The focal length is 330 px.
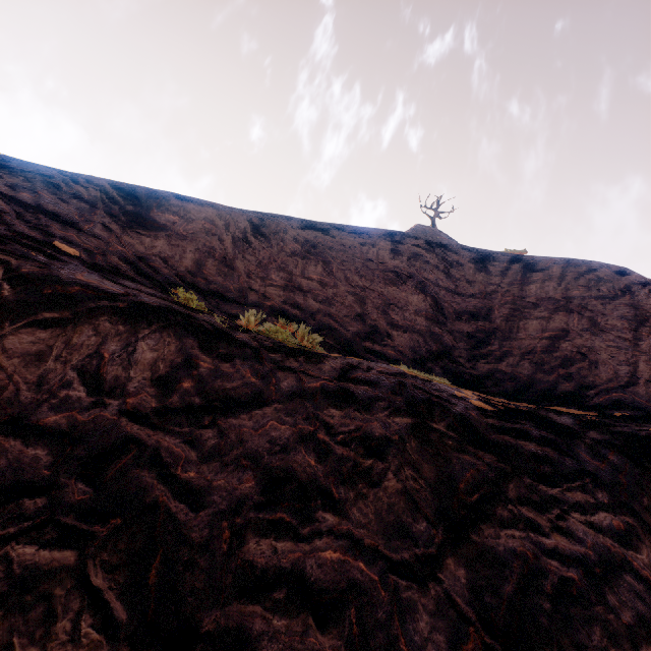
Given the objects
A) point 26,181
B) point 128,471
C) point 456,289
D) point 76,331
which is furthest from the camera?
point 456,289

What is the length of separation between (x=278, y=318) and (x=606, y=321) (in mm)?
8188

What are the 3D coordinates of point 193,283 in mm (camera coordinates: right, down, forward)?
(-2679, -859, 6621)

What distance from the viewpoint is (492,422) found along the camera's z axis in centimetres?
447

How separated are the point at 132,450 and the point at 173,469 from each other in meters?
0.39

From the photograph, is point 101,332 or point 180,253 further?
point 180,253

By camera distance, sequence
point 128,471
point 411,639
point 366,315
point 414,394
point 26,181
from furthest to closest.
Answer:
point 366,315
point 26,181
point 414,394
point 128,471
point 411,639

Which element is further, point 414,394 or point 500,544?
point 414,394

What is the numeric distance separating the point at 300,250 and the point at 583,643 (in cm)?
870

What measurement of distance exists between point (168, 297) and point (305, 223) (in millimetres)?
6830

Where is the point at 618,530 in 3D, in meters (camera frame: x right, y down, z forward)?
(2.96, 2.07, 3.28)

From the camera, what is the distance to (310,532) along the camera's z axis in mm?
2650

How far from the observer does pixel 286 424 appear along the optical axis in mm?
3537

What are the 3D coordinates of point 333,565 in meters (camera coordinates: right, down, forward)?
(0.06, 1.82, 2.47)

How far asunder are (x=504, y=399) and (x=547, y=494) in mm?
3603

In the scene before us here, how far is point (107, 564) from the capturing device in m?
2.12

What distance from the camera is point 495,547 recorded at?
2.87m

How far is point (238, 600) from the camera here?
7.08 ft

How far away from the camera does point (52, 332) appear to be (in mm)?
3234

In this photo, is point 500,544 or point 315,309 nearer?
point 500,544

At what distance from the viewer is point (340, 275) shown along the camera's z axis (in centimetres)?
922

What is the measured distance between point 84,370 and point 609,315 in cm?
1091

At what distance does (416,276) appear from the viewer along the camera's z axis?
1001 cm
